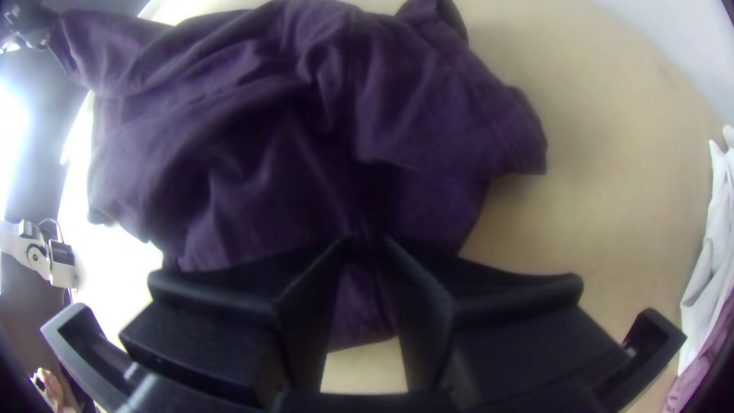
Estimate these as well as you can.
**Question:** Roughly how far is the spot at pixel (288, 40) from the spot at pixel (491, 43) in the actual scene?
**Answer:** 137 mm

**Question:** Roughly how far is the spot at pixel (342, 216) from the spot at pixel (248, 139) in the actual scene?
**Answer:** 62 mm

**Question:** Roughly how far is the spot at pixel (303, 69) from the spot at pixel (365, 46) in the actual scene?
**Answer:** 34 mm

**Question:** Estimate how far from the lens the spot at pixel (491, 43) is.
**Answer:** 156 mm

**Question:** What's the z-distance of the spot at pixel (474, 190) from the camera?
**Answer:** 114 mm

